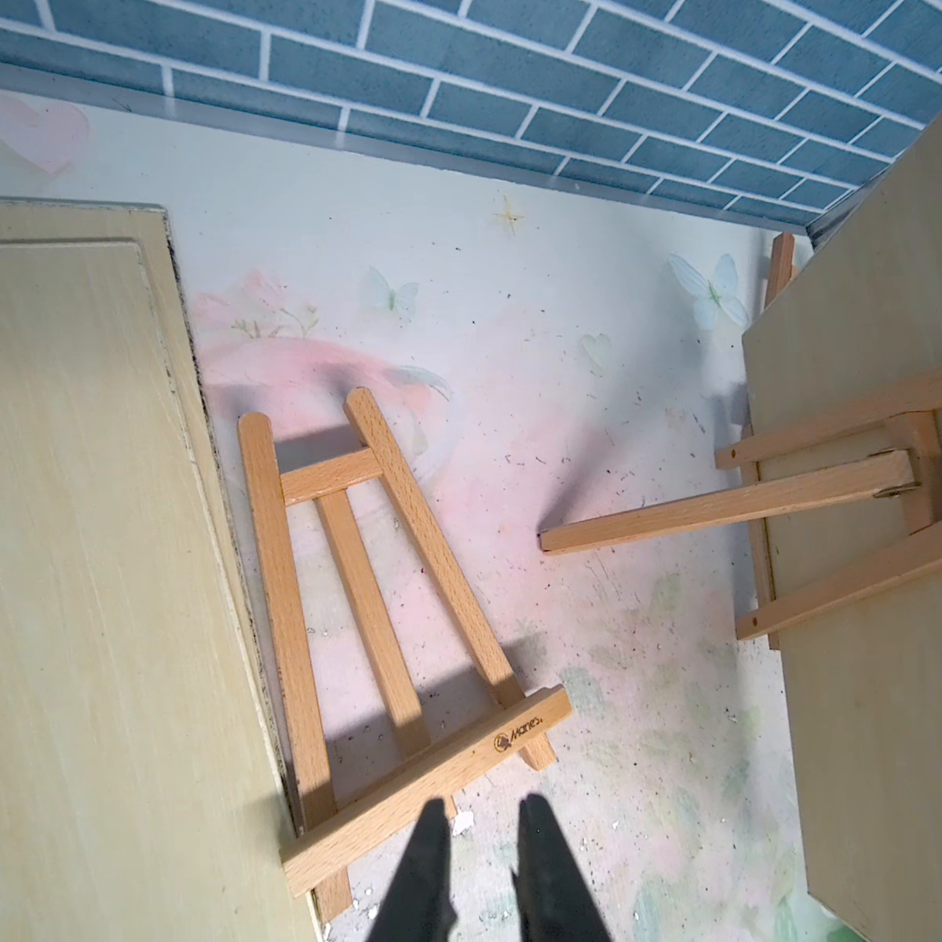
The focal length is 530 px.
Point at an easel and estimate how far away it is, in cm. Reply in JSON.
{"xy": [902, 472], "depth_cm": 25.4}
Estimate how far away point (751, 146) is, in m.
0.551
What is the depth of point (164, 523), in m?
0.309
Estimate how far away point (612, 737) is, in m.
0.422
